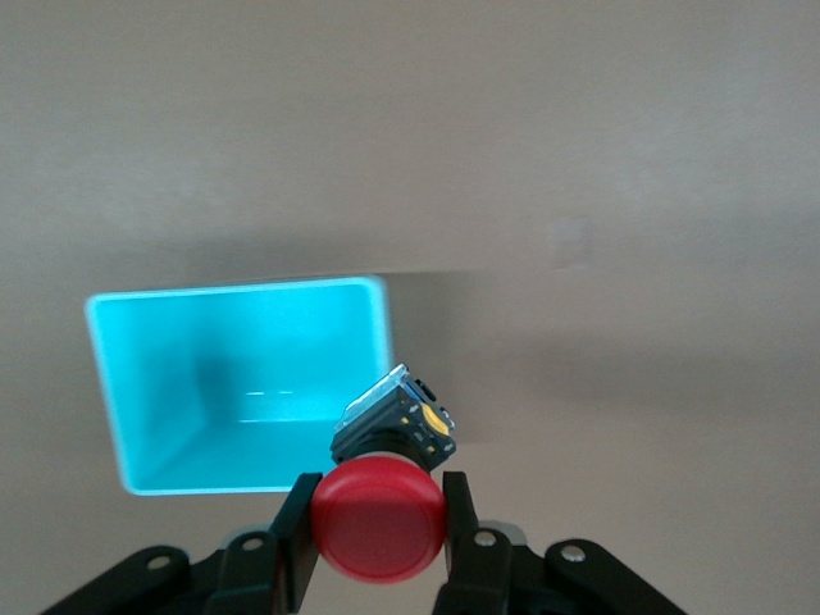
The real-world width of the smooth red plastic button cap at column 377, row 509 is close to 0.036 meters.
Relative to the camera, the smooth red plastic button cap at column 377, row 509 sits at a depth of 0.131 meters.
